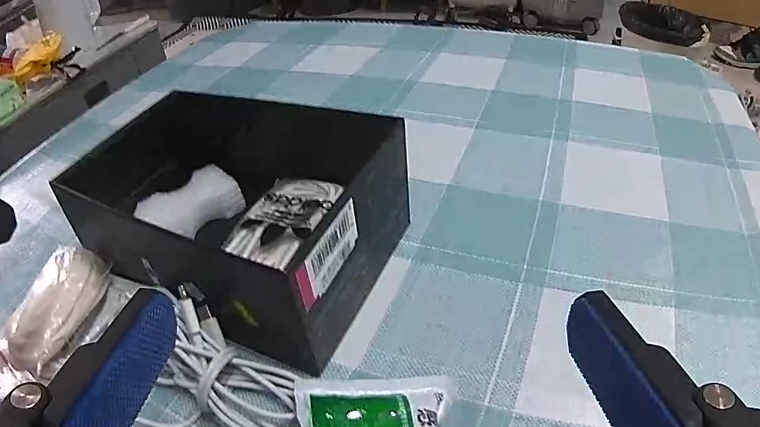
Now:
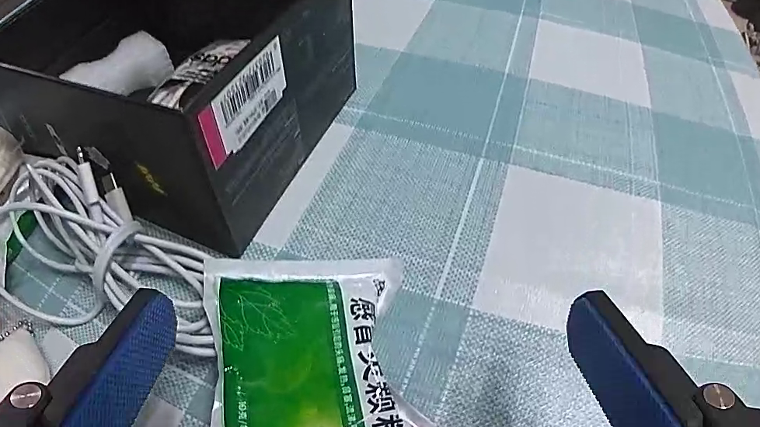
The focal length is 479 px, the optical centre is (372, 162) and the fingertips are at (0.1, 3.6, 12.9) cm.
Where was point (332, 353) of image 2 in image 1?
out of view
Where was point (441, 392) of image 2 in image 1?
out of view
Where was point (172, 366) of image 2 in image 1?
out of view
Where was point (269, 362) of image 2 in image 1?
out of view
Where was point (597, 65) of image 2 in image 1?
[620, 183]
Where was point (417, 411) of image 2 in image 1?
out of view
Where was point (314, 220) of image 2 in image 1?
[382, 344]
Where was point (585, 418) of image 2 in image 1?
out of view
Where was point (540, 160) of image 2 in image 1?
[570, 281]
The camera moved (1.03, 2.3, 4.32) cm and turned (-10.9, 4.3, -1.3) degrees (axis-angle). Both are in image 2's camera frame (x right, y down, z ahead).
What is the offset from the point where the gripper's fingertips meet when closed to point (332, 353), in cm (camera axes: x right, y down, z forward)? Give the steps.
In image 1: out of view, so can't triangulate
Estimated depth ≈ 14.2 cm
Right of the camera ≈ -1.2 cm
Down from the camera ≈ 6.0 cm
Offset = (right, down, depth) − fingertips = (-1.2, 6.0, 14.2) − (0.1, 3.6, 12.9) = (-1.3, 2.4, 1.3) cm
Would closing now pinch that exact spot? no
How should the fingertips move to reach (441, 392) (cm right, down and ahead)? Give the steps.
In image 1: out of view, so can't triangulate
Estimated depth ≈ 15.3 cm
Right of the camera ≈ 2.4 cm
Down from the camera ≈ 8.1 cm
Offset = (right, down, depth) − fingertips = (2.4, 8.1, 15.3) − (0.1, 3.6, 12.9) = (2.3, 4.5, 2.4) cm
Would closing now pinch that exact spot? no
